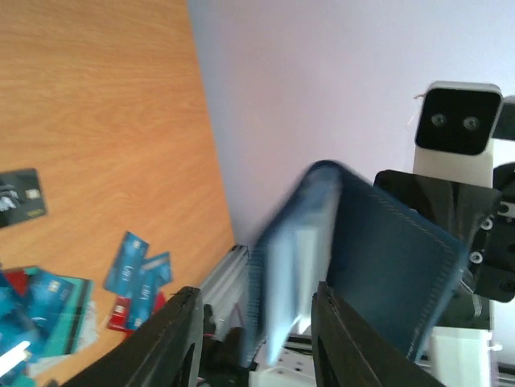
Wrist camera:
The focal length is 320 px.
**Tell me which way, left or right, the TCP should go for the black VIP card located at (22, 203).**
left

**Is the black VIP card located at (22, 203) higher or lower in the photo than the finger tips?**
higher

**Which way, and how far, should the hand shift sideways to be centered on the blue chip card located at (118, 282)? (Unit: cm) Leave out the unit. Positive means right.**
-19.7

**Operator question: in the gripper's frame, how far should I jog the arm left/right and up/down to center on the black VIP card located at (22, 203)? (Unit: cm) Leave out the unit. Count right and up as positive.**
(-24.9, -8.3)

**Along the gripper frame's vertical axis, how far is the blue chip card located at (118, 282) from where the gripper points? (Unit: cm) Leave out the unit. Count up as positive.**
-23.6

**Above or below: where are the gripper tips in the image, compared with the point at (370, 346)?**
above

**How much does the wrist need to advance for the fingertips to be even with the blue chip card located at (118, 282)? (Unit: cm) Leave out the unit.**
26.6

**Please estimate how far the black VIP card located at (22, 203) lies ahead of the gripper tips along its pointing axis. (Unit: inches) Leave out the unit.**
8.5

